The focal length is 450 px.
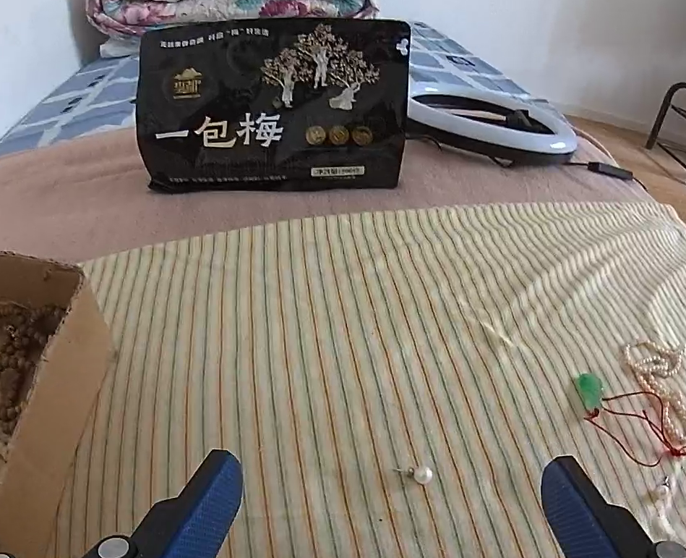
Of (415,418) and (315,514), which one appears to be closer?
(315,514)

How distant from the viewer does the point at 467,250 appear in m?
0.334

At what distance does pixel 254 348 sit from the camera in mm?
256

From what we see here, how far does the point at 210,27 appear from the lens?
331mm

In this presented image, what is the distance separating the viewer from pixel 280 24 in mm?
330

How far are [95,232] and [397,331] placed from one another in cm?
26.9

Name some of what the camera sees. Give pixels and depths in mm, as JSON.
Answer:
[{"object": "brown cardboard box", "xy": [46, 405], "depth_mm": 164}]

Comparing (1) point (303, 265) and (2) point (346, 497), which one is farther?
(1) point (303, 265)

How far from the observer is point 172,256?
31.4 centimetres

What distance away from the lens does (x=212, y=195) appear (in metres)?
0.386

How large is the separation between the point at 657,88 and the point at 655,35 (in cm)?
29.2

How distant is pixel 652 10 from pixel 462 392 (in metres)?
2.167

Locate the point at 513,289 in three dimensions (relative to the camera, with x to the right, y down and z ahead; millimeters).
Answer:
(122, 6, 304)

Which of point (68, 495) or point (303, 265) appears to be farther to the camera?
point (303, 265)

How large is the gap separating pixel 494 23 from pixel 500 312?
5.387ft

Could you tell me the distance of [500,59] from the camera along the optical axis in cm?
158.2

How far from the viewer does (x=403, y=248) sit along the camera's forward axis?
330 mm

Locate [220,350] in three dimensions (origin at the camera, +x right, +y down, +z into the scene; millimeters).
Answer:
(-72, 40, 253)
